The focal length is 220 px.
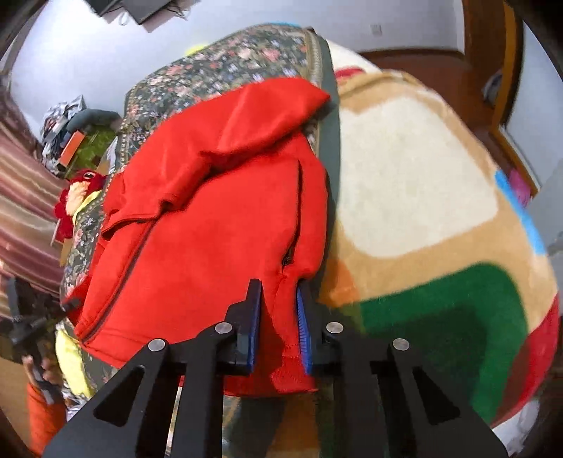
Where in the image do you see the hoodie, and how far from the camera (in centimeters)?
[211, 229], 17.8 centimeters

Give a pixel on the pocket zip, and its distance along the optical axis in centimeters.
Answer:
(289, 259), 14.0 centimeters

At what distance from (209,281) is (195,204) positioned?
9.2cm

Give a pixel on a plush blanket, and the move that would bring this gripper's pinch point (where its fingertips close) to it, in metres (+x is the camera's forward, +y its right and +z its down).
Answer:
(422, 176), offset (0.016, 0.121, -0.083)

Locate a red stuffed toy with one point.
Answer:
(76,197)

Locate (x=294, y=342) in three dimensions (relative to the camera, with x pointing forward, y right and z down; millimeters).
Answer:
(98, 10, 55)

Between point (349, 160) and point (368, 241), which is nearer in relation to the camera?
point (368, 241)

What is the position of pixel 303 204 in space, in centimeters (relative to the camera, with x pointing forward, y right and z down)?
(16.7, 2.2, -2.2)

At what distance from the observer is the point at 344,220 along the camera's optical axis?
0.561 feet

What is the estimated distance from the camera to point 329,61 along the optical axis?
14.37 inches

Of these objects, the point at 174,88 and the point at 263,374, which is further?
the point at 174,88

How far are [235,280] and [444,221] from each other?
15.5 cm

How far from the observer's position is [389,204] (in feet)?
0.505

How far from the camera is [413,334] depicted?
0.322 feet

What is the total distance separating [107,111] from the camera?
1147mm

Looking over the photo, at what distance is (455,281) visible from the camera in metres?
0.097

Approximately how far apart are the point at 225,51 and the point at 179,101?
8.59 inches

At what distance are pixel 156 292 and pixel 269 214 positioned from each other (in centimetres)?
11.3

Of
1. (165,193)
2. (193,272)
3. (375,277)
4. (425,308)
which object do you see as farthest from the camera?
(165,193)

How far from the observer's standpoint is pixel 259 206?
174 mm

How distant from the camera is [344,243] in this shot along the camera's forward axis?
15.9cm
